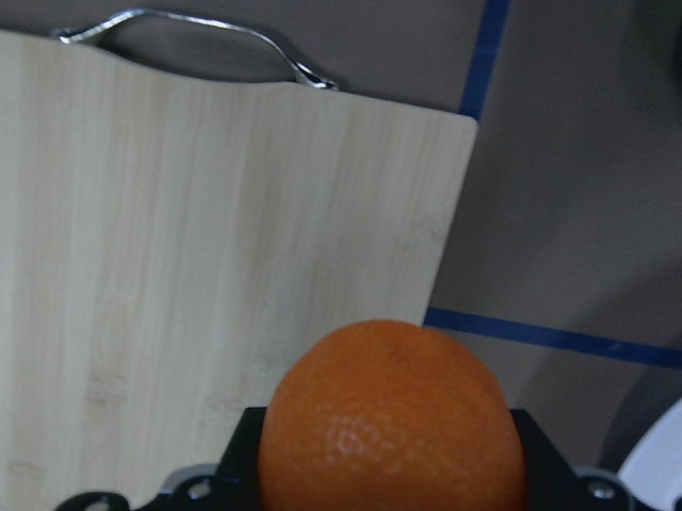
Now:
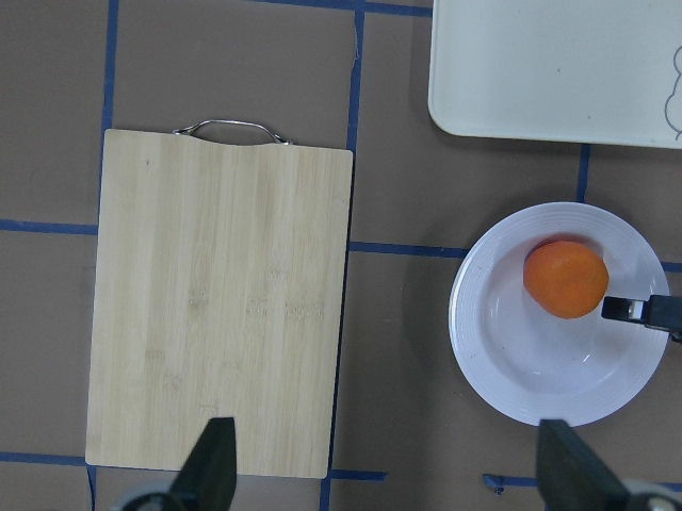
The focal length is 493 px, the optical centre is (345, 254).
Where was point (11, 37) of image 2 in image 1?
out of view
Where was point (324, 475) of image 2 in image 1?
out of view
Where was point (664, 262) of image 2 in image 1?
out of view
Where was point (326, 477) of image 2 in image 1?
out of view
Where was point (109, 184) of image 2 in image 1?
out of view
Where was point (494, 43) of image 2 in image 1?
out of view
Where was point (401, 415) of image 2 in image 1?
out of view
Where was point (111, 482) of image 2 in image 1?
out of view
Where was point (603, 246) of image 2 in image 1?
out of view
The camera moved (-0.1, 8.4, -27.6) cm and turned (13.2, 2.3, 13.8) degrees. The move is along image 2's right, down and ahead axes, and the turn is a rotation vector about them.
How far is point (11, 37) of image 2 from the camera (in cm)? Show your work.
Same point in image 1: out of view, so can't triangulate
Depth by eye ≈ 48.0 cm
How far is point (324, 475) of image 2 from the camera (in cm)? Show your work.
Same point in image 1: out of view, so can't triangulate
Depth by eye ≈ 50.4 cm
